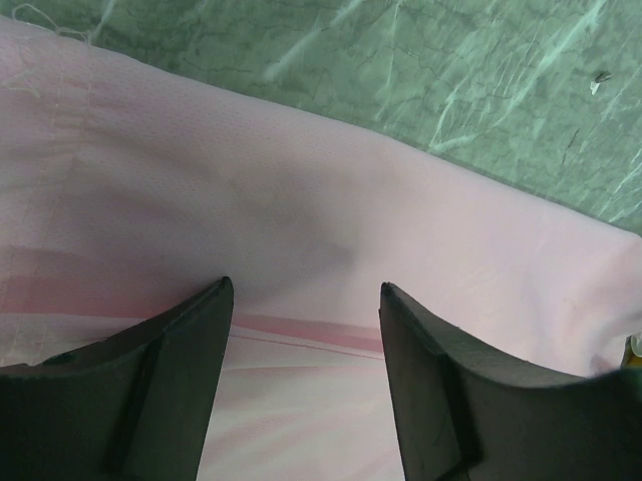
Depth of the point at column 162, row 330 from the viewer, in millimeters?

Its depth is about 94 mm.

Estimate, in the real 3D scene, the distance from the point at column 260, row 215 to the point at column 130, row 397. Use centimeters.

Roughly 8.4 cm in a straight line.

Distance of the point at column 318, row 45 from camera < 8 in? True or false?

True

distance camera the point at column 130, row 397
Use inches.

Approximately 2.9 in.

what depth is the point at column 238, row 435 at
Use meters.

Close to 0.192 m.

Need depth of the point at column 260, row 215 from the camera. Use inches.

Around 5.8 in.

